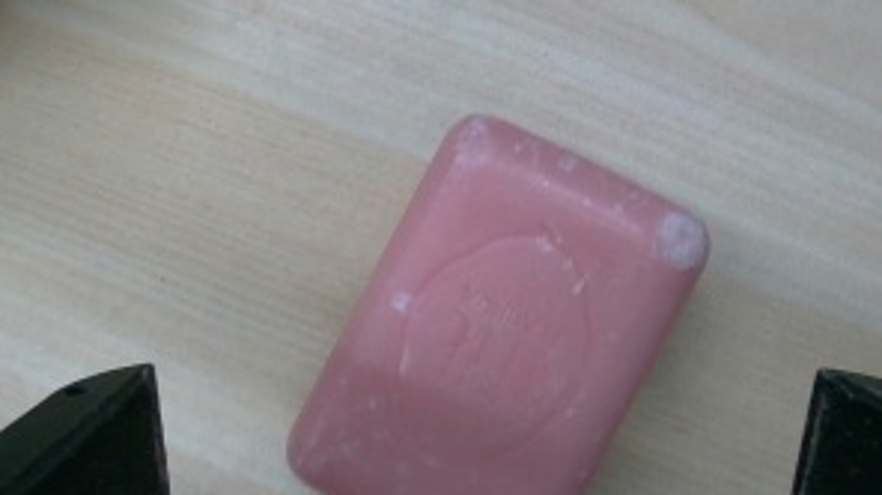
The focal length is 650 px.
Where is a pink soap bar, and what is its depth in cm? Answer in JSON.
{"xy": [540, 266], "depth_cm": 11.1}
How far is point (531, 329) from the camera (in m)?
0.11
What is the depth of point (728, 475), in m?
0.14
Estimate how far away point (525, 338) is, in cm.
11.2
